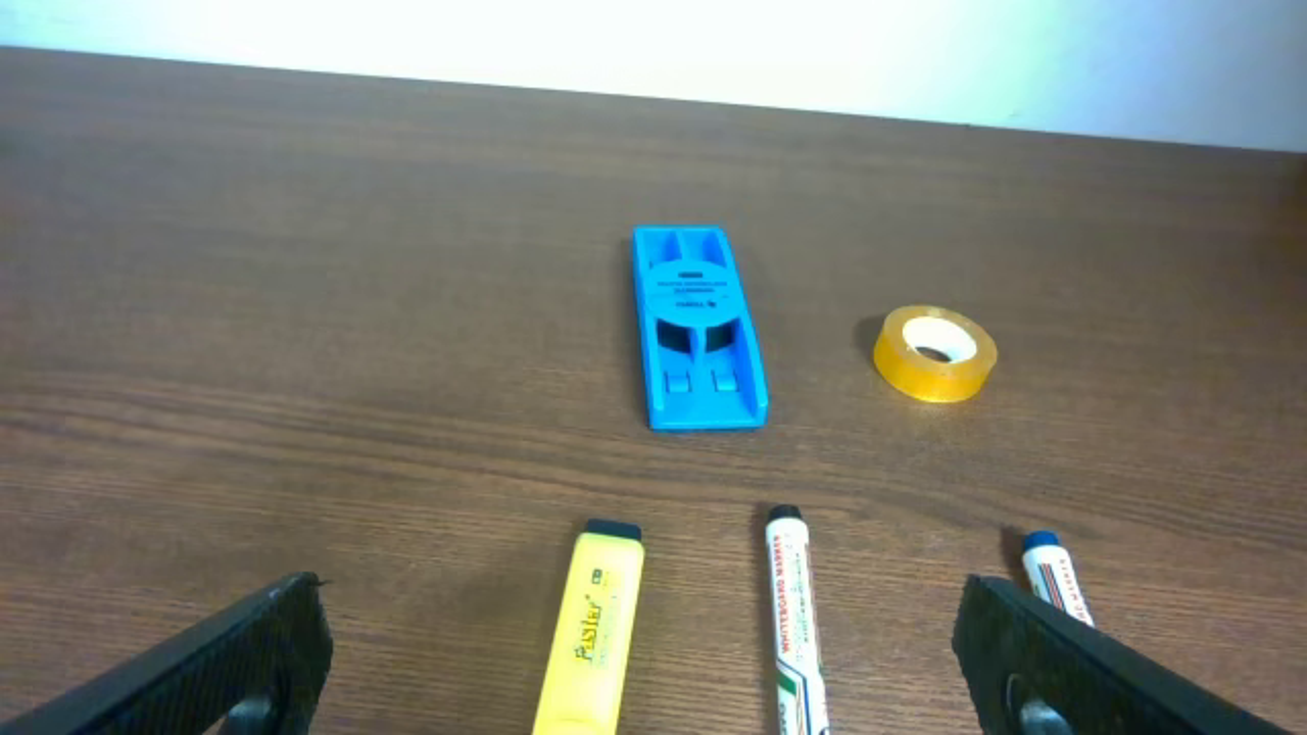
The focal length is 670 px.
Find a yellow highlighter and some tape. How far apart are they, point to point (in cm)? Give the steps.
Yellow highlighter: at (587, 642), depth ≈ 22.0 cm
Tape: at (936, 354), depth ≈ 33.8 cm
Gap in the image plane ≈ 19.4 cm
Depth gap = 33.8 - 22.0 = 11.8 cm
Total distance = √(gap in the image plane² + depth gap²) = √(19.4² + 11.8²) = 22.7 cm
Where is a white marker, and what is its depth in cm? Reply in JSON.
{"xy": [801, 687], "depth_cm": 21.2}
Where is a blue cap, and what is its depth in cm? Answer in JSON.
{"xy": [1042, 540], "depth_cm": 25.7}
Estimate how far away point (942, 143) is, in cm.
54.9
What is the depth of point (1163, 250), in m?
0.45
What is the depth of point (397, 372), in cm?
32.4
